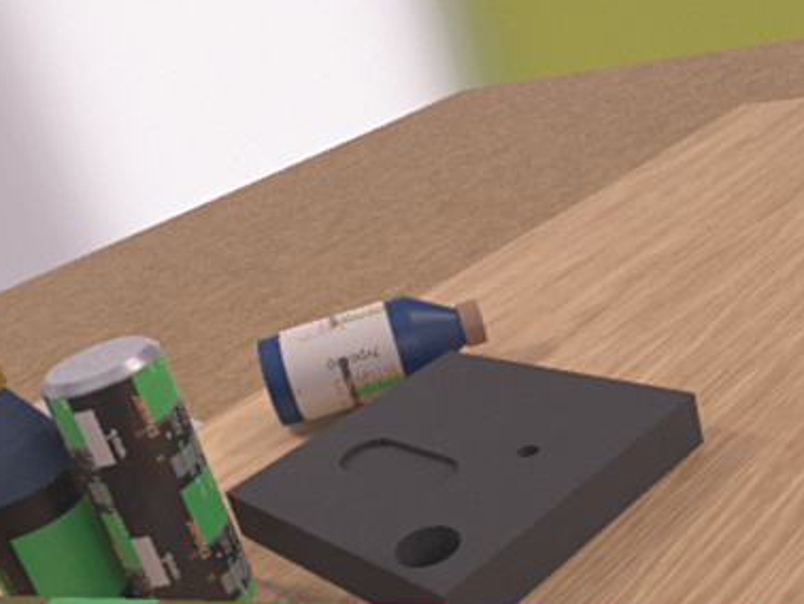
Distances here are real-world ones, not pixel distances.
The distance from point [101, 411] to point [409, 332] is 24 cm.
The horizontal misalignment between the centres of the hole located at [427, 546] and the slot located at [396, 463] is 8 cm.
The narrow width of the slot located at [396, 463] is 3 cm.
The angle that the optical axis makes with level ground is 18°.
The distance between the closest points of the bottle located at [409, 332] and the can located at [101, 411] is 13 cm.
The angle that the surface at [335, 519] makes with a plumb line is 90°.
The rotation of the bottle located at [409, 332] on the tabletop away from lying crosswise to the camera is 6°.
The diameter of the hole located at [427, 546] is 3 cm.
